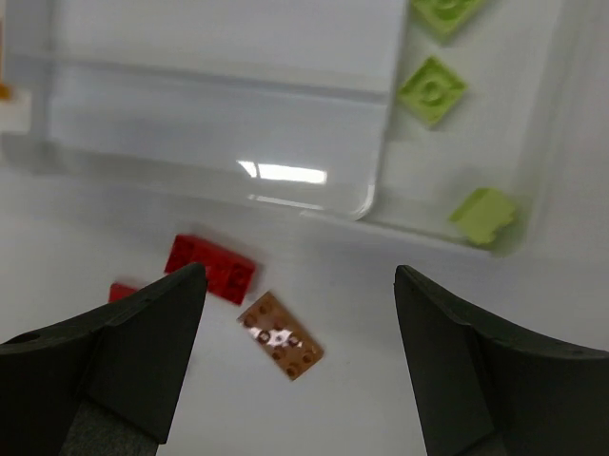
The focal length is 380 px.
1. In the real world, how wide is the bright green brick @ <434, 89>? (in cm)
about 3.4 centimeters
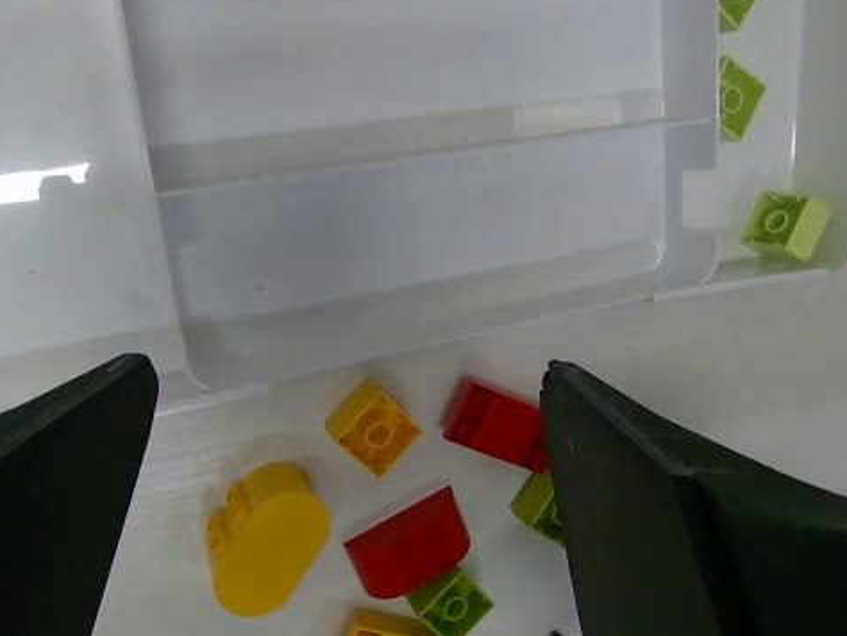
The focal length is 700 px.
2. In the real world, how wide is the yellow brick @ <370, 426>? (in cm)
about 3.7 centimeters
